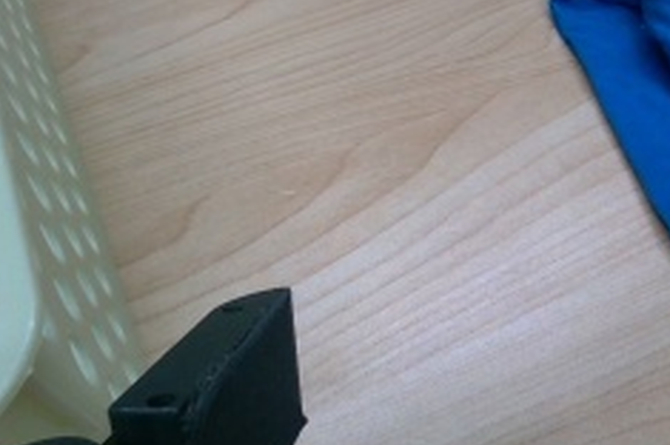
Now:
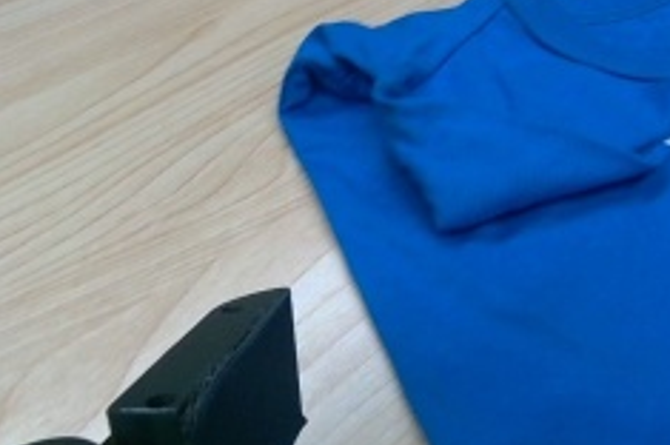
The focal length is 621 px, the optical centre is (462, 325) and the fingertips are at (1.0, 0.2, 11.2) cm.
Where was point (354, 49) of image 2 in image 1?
out of view
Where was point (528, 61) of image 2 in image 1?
out of view
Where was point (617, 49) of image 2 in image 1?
out of view
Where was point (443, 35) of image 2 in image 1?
out of view
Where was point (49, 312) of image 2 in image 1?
[374, 108]
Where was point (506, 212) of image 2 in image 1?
out of view
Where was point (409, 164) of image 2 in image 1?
[663, 38]
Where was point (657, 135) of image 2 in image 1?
out of view
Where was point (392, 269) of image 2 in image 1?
[641, 118]
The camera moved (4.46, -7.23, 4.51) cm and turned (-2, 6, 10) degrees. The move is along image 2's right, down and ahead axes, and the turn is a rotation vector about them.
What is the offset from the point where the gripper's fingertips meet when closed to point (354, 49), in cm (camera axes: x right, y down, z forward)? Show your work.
Match in image 1: out of view, so can't triangulate
Estimated depth ≈ 19.2 cm
Right of the camera = (x - centre x) · depth / focal length = (354 - 462) · 19.2 / 621 = -3.3 cm
Down from the camera = (y - centre y) · depth / focal length = (49 - 325) · 19.2 / 621 = -8.5 cm
From the fingertips = (right, down, depth) - fingertips = (-3.3, -8.5, 19.2) - (1.0, 0.2, 11.2) = (-4.3, -8.7, 8.0) cm
Between the fingers? no
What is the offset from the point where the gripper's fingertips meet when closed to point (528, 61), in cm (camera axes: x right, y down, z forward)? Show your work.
Match in image 1: out of view, so can't triangulate
Estimated depth ≈ 20.3 cm
Right of the camera = (x - centre x) · depth / focal length = (528 - 462) · 20.3 / 621 = 2.2 cm
Down from the camera = (y - centre y) · depth / focal length = (61 - 325) · 20.3 / 621 = -8.6 cm
From the fingertips = (right, down, depth) - fingertips = (2.2, -8.6, 20.3) - (1.0, 0.2, 11.2) = (1.2, -8.8, 9.1) cm
Between the fingers? no
